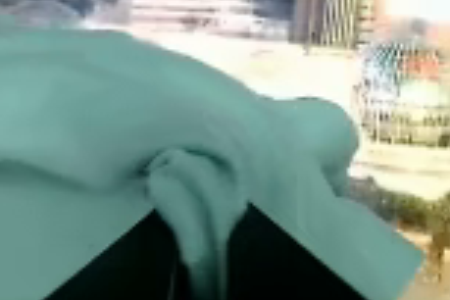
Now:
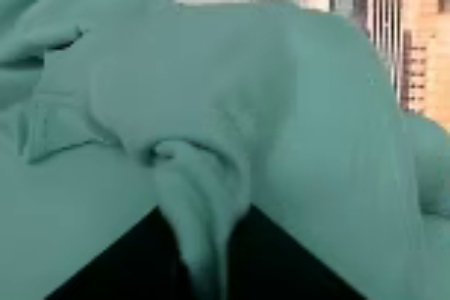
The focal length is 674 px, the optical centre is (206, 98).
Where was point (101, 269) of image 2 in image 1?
on the gripper
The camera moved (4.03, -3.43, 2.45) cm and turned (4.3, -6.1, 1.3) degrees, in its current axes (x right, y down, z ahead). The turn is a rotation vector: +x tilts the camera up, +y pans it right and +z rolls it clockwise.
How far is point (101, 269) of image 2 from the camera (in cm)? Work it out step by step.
Match in image 1: it moves with the camera, so can't triangulate
Depth by eye ≈ 14.0 cm
